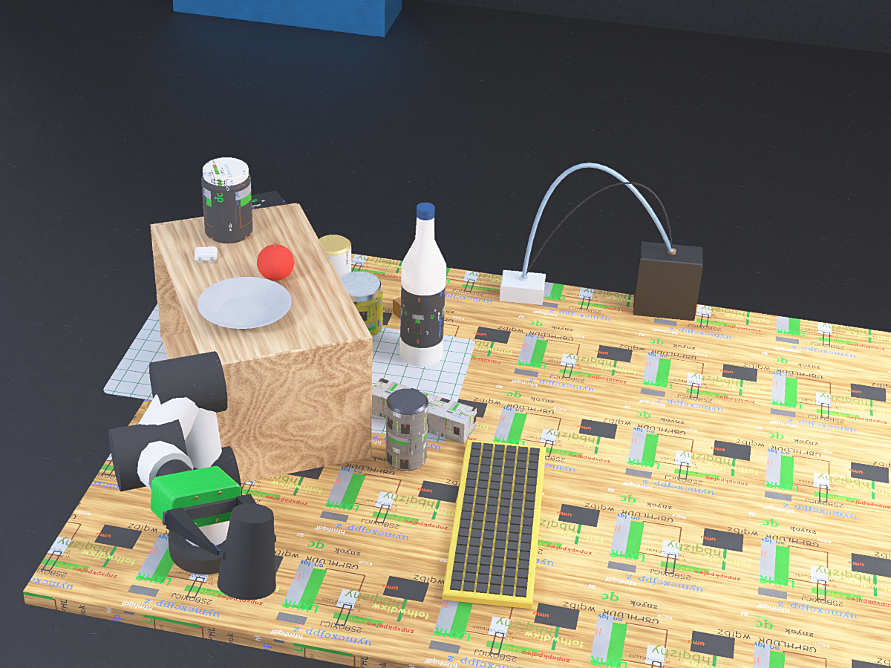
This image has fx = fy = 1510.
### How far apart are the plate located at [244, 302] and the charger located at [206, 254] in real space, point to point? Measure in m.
around 0.15 m

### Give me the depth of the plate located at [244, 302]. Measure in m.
around 2.37 m

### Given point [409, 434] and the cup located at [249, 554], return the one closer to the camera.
the cup located at [249, 554]

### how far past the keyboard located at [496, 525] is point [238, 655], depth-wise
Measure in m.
around 0.69 m

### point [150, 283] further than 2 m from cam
yes

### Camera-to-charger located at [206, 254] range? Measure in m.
around 2.47 m

